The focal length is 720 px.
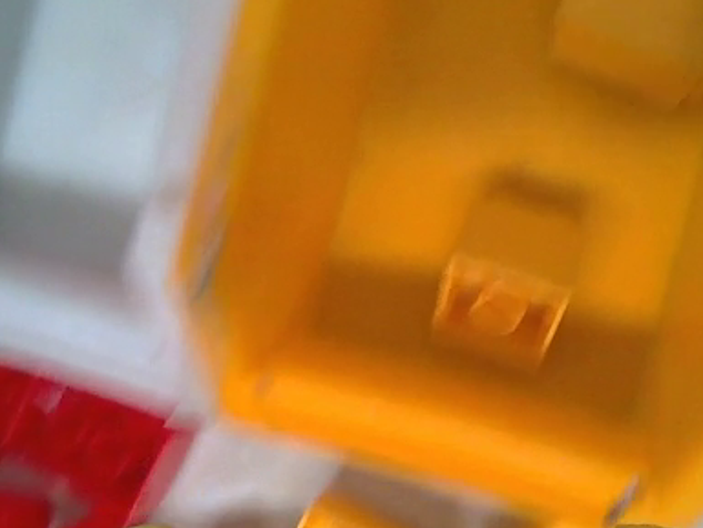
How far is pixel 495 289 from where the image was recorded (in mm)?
185

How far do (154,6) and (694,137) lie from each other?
17.2cm

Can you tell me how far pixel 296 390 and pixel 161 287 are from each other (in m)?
0.044

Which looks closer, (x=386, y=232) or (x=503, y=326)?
(x=503, y=326)

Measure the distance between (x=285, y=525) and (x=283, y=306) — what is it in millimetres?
77

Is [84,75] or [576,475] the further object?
[84,75]

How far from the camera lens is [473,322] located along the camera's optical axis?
7.64 inches

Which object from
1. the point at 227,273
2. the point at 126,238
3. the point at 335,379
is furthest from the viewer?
the point at 126,238

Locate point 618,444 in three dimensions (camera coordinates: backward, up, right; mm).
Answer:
(-169, -44, 65)

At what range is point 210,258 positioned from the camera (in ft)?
0.494

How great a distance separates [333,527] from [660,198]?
0.131 m

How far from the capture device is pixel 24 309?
19.9 centimetres

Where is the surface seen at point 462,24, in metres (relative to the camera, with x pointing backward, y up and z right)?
(-0.214, 0.071, 0.033)

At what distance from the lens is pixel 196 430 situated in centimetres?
22.5

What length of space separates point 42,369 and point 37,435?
2.2cm

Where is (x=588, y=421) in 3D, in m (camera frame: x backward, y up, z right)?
(-0.187, -0.042, 0.063)

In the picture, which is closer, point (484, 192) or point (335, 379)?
point (335, 379)

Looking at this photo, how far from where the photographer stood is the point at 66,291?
0.202 m

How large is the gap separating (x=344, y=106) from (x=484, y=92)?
1.73 inches

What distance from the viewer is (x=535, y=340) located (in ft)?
0.626

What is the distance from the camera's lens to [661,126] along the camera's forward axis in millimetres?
201

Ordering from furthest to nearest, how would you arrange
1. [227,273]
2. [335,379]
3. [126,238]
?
[126,238], [335,379], [227,273]

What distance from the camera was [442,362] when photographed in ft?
0.691
